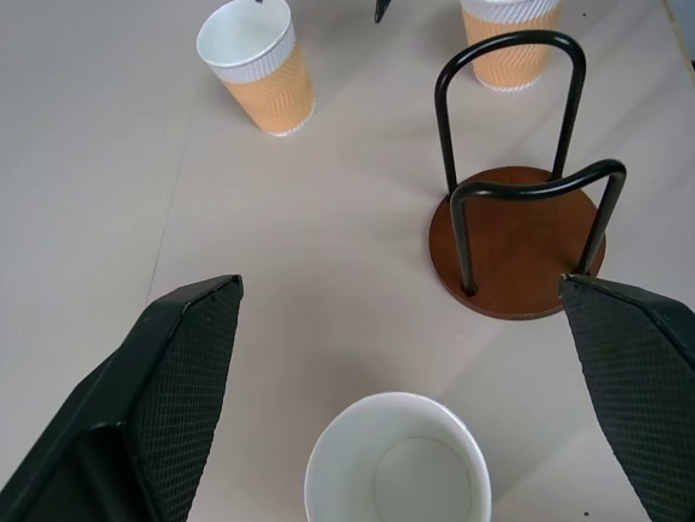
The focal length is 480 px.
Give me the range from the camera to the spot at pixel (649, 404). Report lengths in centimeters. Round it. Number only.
7
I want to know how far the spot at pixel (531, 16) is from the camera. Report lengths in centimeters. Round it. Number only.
29
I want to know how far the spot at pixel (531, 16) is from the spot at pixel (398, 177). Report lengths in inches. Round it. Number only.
5
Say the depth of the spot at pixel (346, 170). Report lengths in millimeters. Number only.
362
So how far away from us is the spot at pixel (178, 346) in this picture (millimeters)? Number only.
71
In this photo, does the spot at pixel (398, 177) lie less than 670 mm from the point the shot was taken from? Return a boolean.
true
